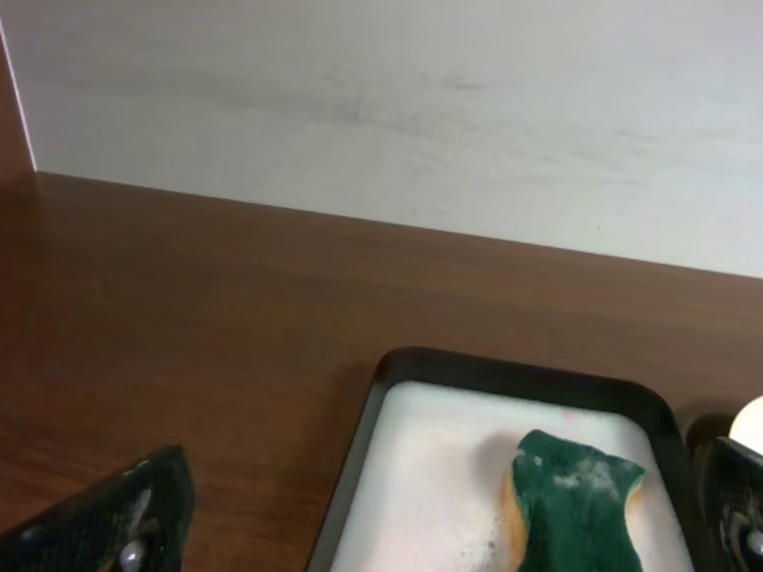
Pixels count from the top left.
How far must the end effector travel sideways and vertically to aim directly at the green sponge located at (x=571, y=485)?
=> 6.2 cm to the right; 13.6 cm down
How far into the scene is the green sponge located at (x=571, y=485), counting from the camera?
=> about 26.5 cm
